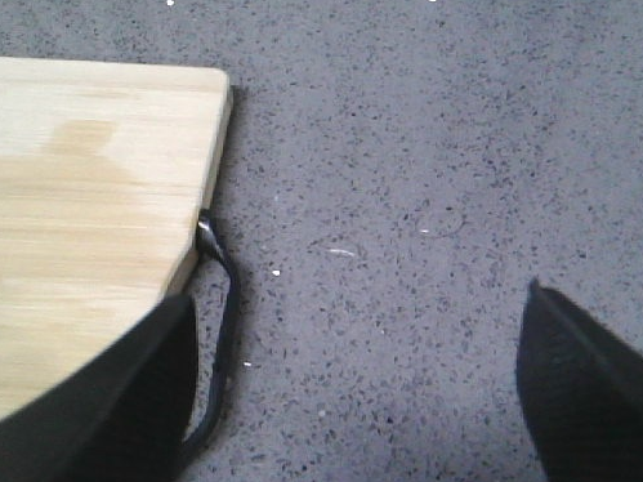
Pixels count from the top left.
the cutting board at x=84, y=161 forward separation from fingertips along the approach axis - 6 inches.
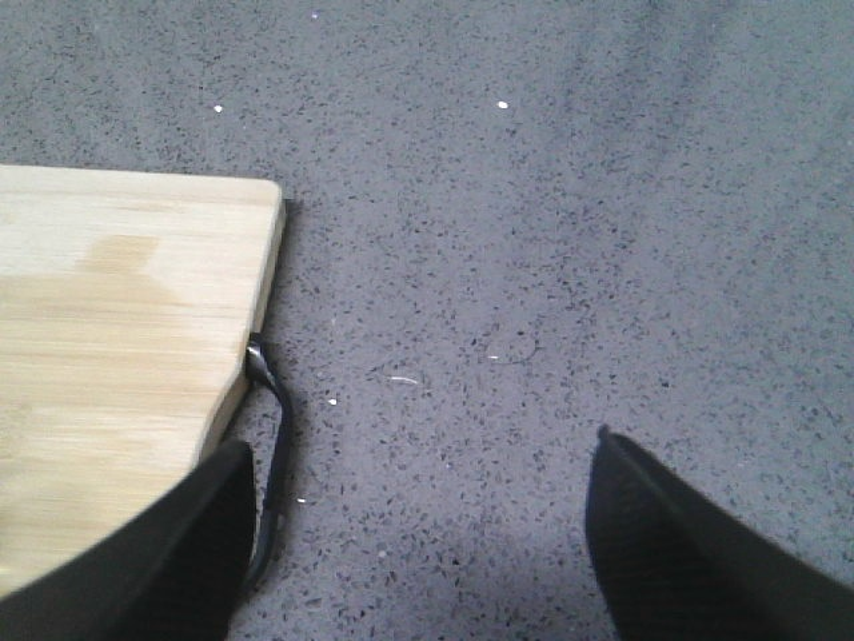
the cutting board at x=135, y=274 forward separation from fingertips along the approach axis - 6 inches.
